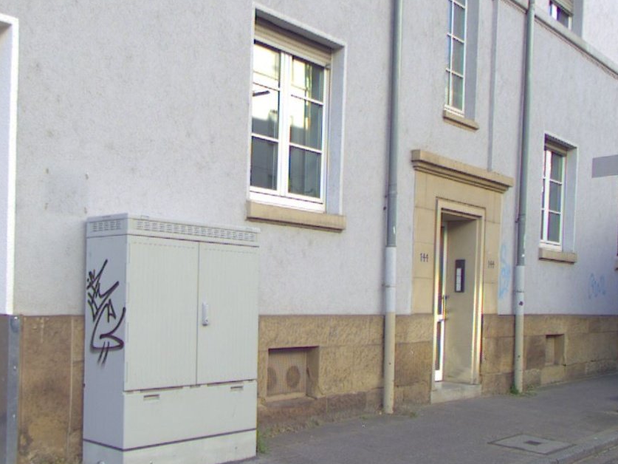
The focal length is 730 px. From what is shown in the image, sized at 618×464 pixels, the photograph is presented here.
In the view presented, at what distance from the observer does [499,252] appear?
10.9 meters

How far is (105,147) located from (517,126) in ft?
24.7

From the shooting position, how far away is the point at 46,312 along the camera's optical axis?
501 centimetres

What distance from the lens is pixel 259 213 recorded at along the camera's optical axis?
22.4 feet

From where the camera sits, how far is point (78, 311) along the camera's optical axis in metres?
5.25

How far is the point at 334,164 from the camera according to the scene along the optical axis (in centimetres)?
804

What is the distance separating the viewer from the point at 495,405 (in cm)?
939

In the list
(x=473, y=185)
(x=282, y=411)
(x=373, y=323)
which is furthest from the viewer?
(x=473, y=185)

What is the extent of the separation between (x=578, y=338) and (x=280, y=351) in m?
7.65

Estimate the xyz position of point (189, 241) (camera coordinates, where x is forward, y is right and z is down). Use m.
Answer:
(5.45, -0.90, 0.07)

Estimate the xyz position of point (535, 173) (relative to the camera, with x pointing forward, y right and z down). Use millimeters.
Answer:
(11870, 3341, -815)

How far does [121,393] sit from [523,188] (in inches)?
321

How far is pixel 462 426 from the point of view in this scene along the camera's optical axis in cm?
780

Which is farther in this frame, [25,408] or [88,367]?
[88,367]

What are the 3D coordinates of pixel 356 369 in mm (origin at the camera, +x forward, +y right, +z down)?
(8035, 510, 1429)

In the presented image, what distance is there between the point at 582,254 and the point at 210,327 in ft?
31.3

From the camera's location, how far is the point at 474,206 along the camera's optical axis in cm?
1030

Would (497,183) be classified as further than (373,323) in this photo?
Yes

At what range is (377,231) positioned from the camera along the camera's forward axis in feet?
27.9

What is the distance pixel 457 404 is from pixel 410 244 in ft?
6.55

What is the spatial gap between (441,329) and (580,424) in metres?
2.61

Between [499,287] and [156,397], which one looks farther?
[499,287]

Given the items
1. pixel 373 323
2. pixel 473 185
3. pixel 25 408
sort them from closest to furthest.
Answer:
pixel 25 408, pixel 373 323, pixel 473 185
